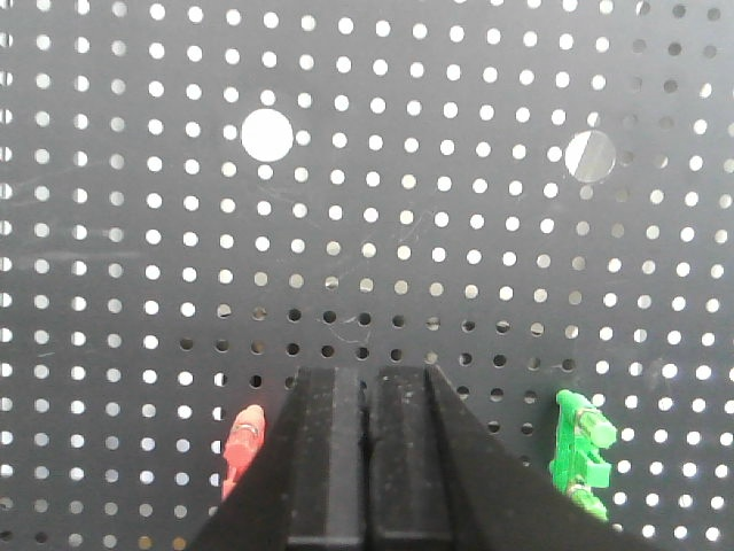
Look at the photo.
[INFO] the surface at 603,490 distance from the green switch at pixel 582,454 (cm): 5.0
[INFO] distance between the red toggle switch at pixel 242,451 and the surface at 291,288 (cm): 7.3
[INFO] 3D distance between the surface at 286,227 and the surface at 543,131 (cm): 12.4
[INFO] range to the green switch at pixel 582,454 (cm): 24.1
[INFO] depth order the red toggle switch at pixel 242,451 vs the surface at 603,490 - farther: surface at 603,490
[INFO] lens-to-surface at 286,227 distance (cm): 25.9
[INFO] farther object (the surface at 185,184 | the surface at 228,506): surface at 185,184
[INFO] the surface at 291,288 z distance from camera (cm): 26.1
